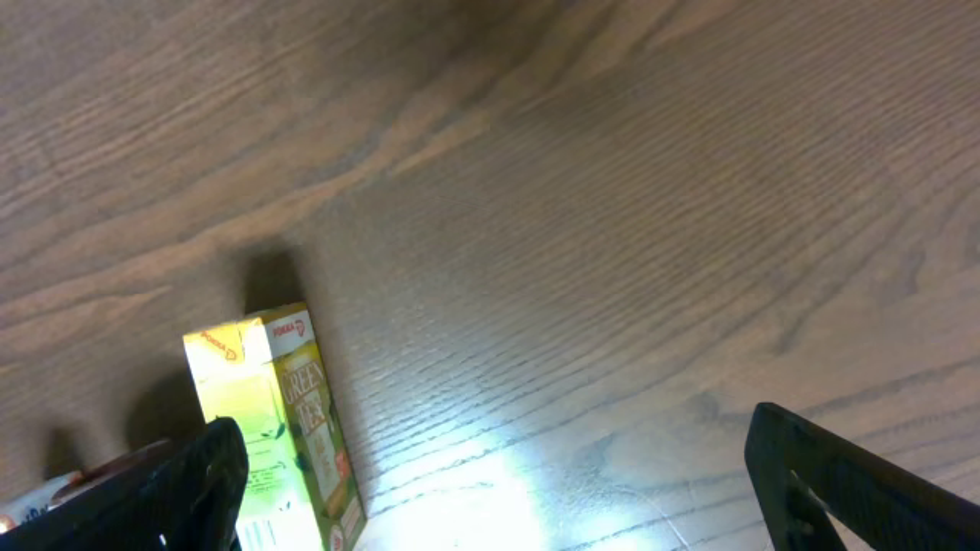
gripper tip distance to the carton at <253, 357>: 163 millimeters
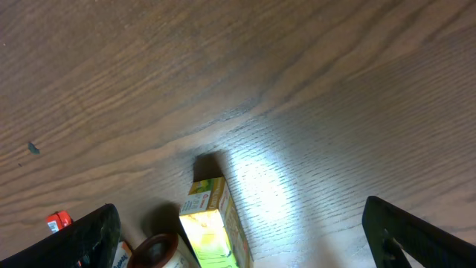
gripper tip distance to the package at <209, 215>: 129 millimeters
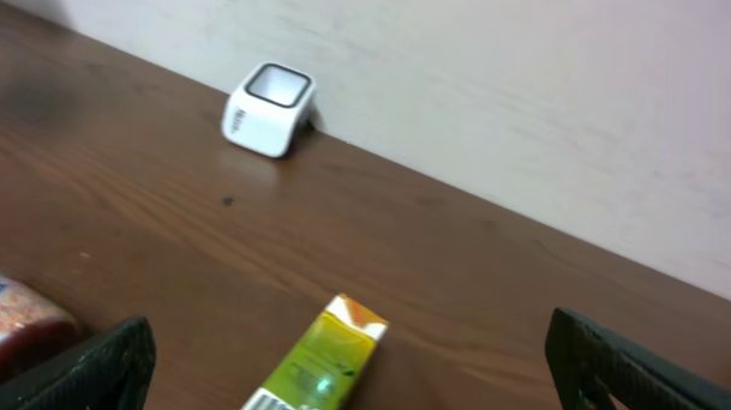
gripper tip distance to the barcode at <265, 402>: 118 millimeters
